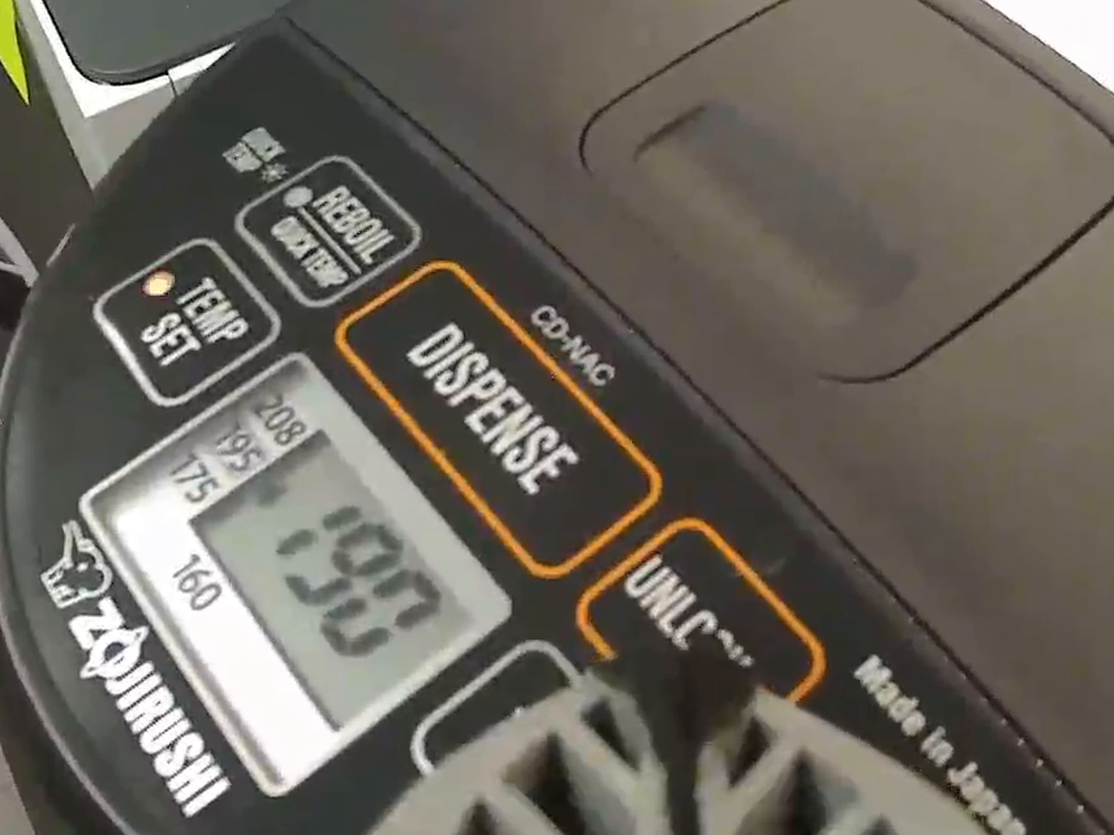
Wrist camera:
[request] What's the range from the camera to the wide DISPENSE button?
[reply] Around 14.6 centimetres
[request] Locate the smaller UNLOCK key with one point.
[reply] <692, 614>
